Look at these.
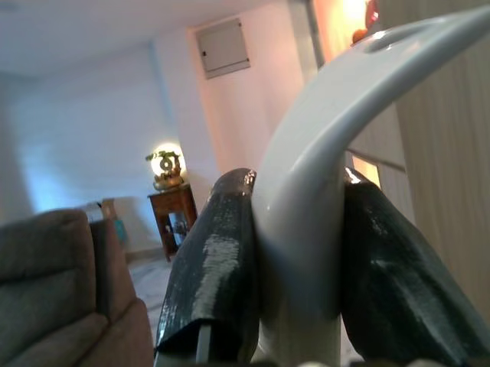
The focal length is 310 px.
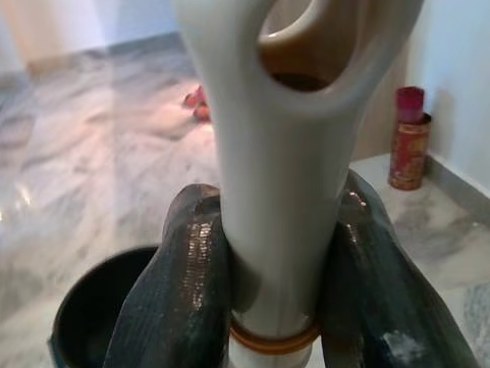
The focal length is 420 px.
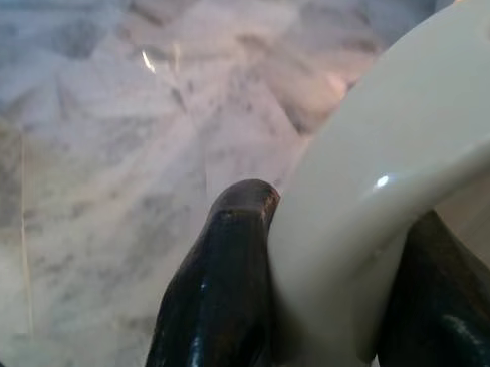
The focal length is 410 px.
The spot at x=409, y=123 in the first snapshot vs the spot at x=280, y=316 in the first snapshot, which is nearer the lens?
The spot at x=280, y=316 in the first snapshot is nearer.
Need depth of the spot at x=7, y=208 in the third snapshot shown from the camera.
Looks like 36.5 in.
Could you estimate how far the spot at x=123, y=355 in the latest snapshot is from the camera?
The depth is 30.0 in.
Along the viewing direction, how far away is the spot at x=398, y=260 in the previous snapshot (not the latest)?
2.6 in from the camera.
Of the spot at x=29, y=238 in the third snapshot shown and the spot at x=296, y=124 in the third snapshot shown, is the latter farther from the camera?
yes
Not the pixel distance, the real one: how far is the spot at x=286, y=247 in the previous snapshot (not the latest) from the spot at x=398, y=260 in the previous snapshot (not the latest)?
Somewhere around 0.7 in.
